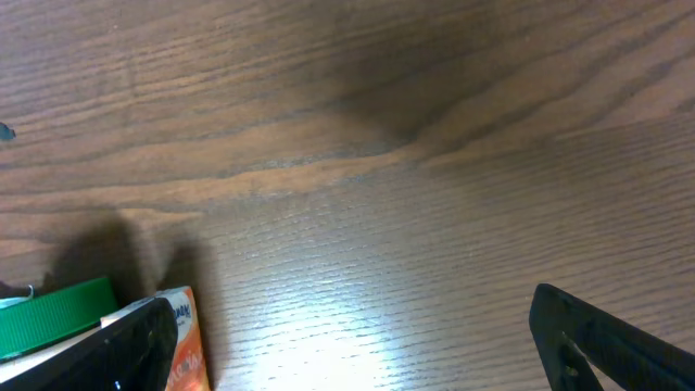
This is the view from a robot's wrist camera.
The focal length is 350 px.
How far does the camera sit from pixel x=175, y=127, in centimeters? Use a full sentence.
Pixel x=175, y=127 appears at a camera distance of 22.3 cm.
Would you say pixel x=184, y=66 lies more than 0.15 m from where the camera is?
Yes
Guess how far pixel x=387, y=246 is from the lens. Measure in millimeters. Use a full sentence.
Relative to the camera, pixel x=387, y=246 sits at a depth of 212 mm.
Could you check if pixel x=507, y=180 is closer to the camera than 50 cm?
Yes
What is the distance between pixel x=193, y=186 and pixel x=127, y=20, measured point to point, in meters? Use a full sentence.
The vector from pixel x=193, y=186 to pixel x=127, y=20 has a length of 0.117 m.
